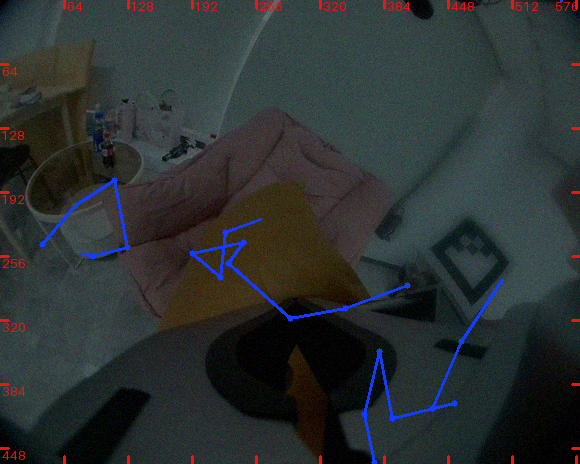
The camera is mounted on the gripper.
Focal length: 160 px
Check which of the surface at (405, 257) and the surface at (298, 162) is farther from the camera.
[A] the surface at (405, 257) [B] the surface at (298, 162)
A

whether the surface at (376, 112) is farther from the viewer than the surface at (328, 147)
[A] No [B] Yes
B

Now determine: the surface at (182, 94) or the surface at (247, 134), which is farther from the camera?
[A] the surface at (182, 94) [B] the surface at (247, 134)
A

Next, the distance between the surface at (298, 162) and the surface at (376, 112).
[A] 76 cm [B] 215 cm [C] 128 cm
A

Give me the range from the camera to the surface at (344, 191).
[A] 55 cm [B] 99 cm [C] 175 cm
A

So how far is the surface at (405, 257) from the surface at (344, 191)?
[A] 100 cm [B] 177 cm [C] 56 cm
B

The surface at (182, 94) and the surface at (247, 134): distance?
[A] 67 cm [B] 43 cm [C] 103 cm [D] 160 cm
A

